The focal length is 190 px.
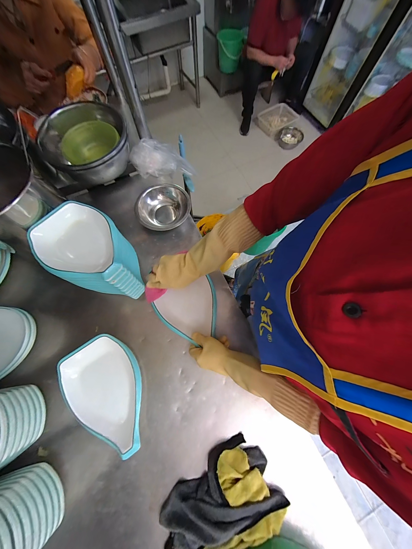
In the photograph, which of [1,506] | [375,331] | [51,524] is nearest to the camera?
[375,331]

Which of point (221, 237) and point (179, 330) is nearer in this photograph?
point (221, 237)

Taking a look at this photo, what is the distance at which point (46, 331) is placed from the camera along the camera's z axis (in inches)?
21.15

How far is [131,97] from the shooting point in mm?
535

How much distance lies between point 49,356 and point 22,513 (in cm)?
29.2

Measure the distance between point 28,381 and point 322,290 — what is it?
2.202ft

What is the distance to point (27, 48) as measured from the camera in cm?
70.4

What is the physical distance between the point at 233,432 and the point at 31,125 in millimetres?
1149

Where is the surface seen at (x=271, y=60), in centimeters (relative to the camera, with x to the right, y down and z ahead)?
(56.6, -187.0, 165.1)

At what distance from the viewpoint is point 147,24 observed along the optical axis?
5.034 feet

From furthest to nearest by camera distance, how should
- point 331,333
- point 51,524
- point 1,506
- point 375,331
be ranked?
point 51,524 > point 1,506 > point 331,333 > point 375,331

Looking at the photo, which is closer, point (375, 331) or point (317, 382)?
point (375, 331)

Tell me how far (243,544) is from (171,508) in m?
0.148

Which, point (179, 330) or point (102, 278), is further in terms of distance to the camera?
point (179, 330)

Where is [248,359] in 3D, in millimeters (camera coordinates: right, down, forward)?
(89, 178, 395)

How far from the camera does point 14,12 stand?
26.12 inches

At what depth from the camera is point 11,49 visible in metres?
0.692

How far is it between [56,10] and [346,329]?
132.5 cm

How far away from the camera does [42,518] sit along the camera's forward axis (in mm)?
334

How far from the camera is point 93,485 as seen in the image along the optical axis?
0.414 m

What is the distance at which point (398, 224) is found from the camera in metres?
0.146

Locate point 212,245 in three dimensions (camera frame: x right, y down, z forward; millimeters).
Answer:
(14, -63, 410)

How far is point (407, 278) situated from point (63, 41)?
130.3 centimetres
